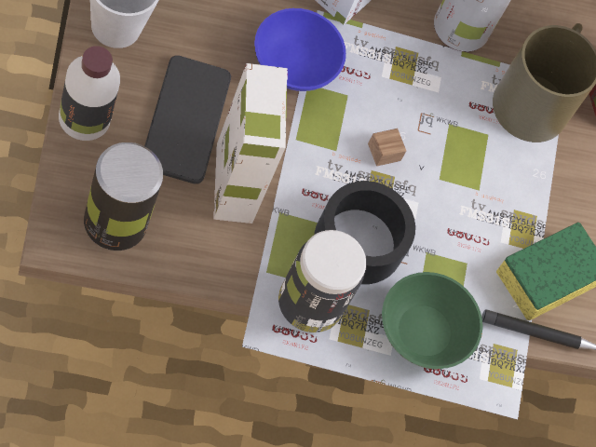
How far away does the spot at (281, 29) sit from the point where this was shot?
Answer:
about 2.02 meters
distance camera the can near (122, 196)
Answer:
about 1.77 meters
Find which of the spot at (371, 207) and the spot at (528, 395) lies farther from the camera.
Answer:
the spot at (528, 395)
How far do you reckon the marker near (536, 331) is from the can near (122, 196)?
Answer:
about 0.47 meters
